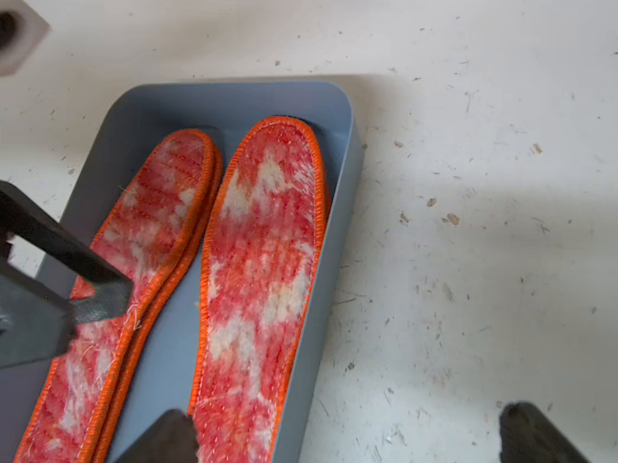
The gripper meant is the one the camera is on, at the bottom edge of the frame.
(1) How far must the arm move sideways so the gripper is aligned with the red-speckled insole near (270, 210), in centimeters?
Solution: 4.1 cm left
(2) How far ahead along the tool axis is the red-speckled insole near (270, 210) from the TCP, in centimeters?
Solution: 13.8 cm
